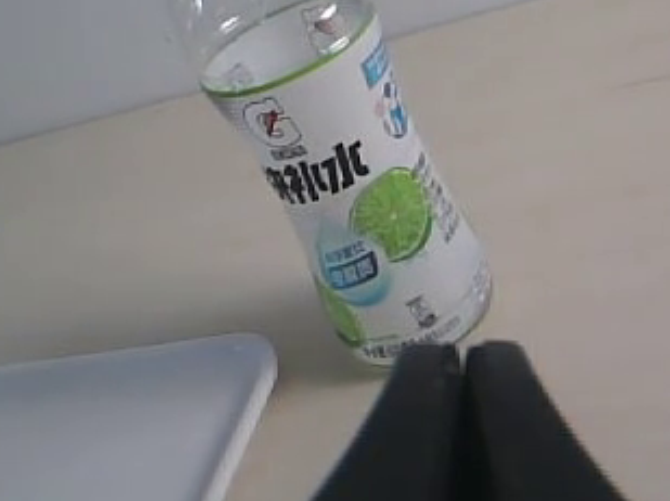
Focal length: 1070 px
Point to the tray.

(87, 447)

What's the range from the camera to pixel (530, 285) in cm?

45.8

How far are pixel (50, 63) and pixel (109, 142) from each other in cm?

8.5

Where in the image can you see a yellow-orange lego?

Not found.

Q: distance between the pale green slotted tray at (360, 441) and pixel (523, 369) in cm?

Not in this picture.

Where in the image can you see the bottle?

(319, 155)

